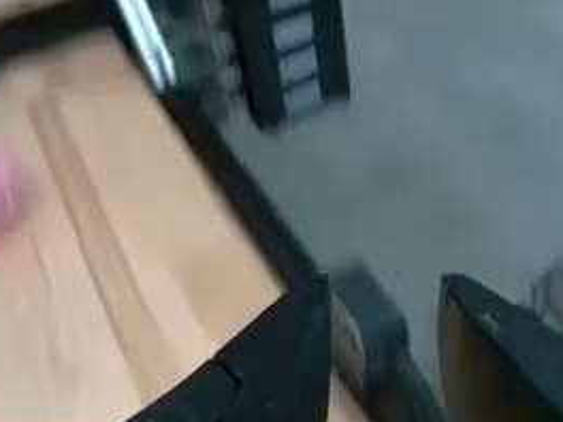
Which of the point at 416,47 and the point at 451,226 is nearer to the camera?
the point at 451,226

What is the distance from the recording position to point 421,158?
65.87 inches

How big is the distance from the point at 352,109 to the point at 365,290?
1.533 m

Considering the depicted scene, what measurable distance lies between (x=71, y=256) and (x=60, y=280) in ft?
0.062

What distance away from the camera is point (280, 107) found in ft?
2.561

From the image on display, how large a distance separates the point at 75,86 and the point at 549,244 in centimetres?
113.7

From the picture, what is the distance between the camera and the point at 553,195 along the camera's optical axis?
153.3 centimetres

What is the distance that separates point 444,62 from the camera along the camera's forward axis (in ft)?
6.321

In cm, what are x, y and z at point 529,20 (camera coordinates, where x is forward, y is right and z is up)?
(203.1, 75.3, 57.9)

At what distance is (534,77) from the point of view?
1838 millimetres

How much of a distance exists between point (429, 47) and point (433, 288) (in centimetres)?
87.2

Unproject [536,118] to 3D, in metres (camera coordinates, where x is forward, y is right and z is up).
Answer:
(1.719, 0.650, 0.237)

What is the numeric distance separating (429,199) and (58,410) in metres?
1.283

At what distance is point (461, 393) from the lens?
0.299 ft

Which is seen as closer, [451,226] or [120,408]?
[120,408]

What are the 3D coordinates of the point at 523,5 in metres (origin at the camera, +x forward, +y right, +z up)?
(2.091, 0.756, 0.643)

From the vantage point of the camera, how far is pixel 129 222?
476 millimetres

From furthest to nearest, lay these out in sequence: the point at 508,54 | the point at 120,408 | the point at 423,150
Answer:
the point at 508,54 → the point at 423,150 → the point at 120,408

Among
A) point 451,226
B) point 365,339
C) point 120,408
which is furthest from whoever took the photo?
point 451,226

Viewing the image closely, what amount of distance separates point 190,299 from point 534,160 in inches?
54.08

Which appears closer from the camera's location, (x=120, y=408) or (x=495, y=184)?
(x=120, y=408)

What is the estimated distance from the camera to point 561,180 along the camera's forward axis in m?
1.561

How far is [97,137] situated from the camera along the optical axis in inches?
21.42
